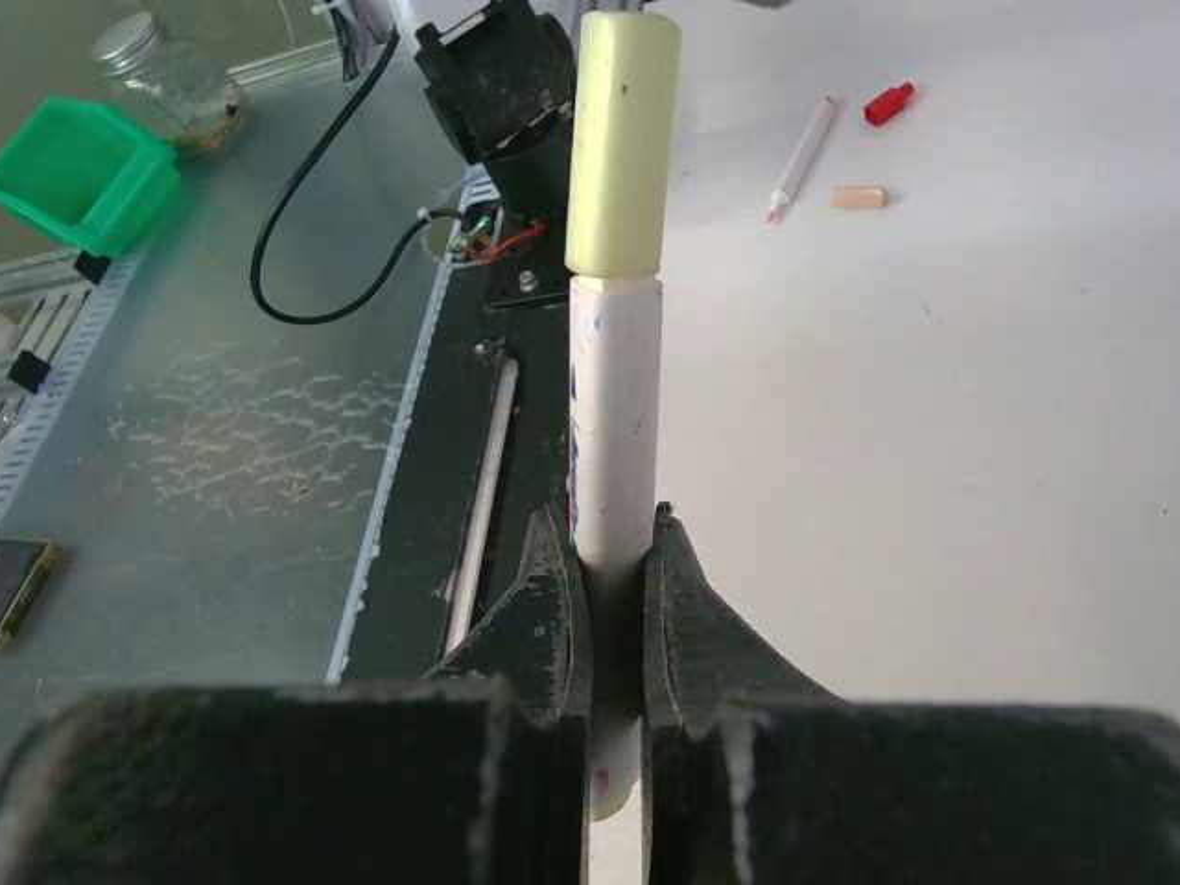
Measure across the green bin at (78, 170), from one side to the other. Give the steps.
Physical size ≈ 13.1 cm
Opposite edges: (47, 235), (122, 112)
Size in the image = √((122 − 47)² + (235 − 112)²) = 144 px
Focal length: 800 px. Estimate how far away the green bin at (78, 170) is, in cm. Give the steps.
Distance = focal length × physical size ÷ size in the image = 800 × 13.1 ÷ 144 = 72.8 cm
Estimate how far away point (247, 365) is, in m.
0.59
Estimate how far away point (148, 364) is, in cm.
62.9
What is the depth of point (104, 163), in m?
0.78
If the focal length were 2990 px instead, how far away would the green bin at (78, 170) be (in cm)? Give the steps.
Distance = focal length × physical size ÷ size in the image = 2990 × 13.1 ÷ 144 = 272.0 cm
